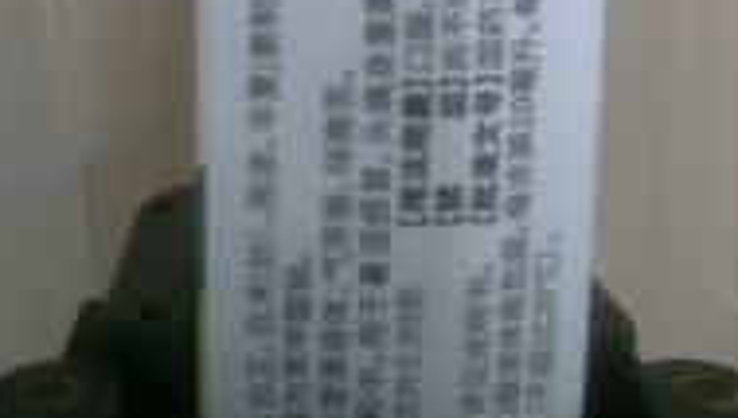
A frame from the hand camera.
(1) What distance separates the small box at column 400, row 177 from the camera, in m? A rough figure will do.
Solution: I'd estimate 0.06 metres.
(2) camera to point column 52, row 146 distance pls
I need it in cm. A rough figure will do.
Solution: Looks like 16 centimetres.
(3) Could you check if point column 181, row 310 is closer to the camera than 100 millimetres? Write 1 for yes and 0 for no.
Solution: 1
